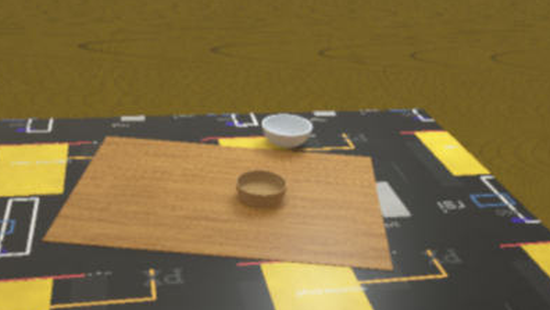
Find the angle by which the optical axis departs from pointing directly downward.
Approximately 63 degrees
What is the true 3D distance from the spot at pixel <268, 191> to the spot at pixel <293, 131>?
Approximately 9 in
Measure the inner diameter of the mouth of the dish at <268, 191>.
Approximately 3 in
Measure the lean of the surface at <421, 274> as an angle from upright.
Approximately 90 degrees
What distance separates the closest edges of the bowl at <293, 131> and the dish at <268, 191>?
Approximately 5 in
